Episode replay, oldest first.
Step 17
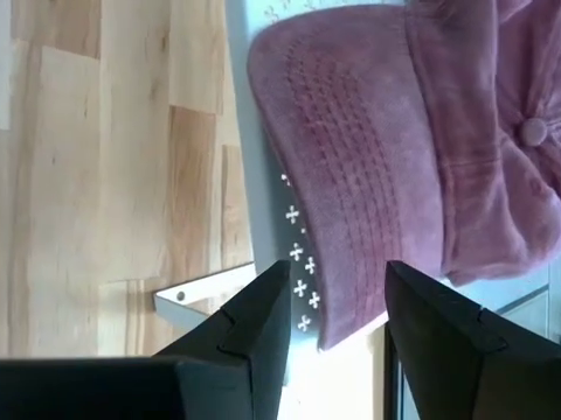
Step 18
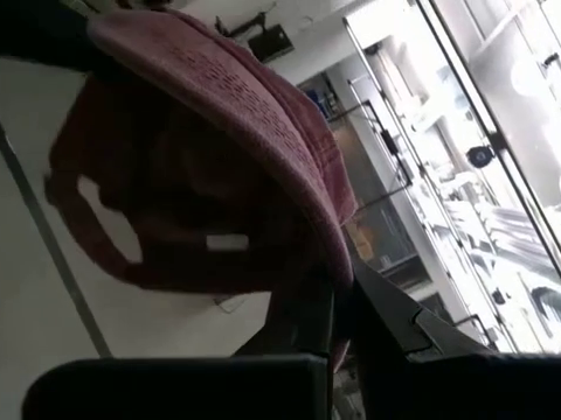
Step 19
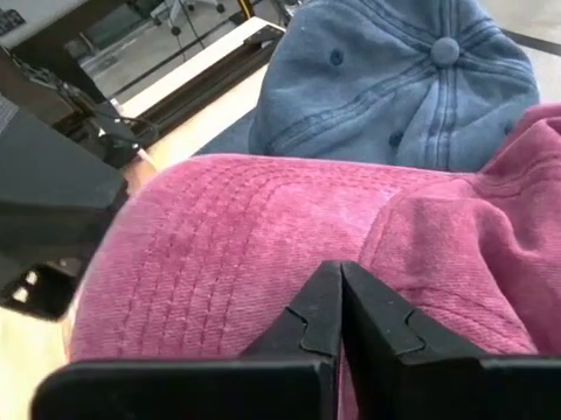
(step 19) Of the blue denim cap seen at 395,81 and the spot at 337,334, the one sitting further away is the blue denim cap seen at 395,81.
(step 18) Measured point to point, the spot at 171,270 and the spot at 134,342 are 217 centimetres apart.
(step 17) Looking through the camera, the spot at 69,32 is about 23 centimetres away.
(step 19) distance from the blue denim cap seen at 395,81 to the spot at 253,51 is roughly 55 centimetres
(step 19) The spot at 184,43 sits 293 centimetres from the camera.
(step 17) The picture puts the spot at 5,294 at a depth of 21 centimetres.
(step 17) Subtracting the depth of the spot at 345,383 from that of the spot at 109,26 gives -15 centimetres.
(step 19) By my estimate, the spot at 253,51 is 71 centimetres from the camera.
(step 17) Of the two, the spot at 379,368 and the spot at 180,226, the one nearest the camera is the spot at 180,226.
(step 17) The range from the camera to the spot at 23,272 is 21 centimetres.
